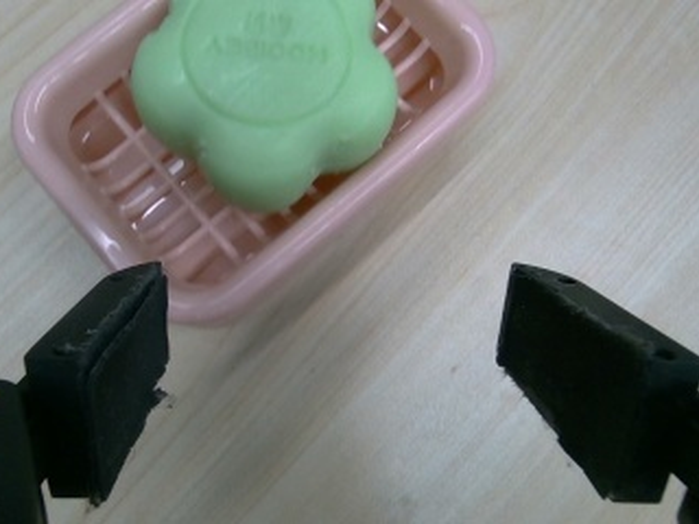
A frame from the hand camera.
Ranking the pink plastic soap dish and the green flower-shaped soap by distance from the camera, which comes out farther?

The pink plastic soap dish

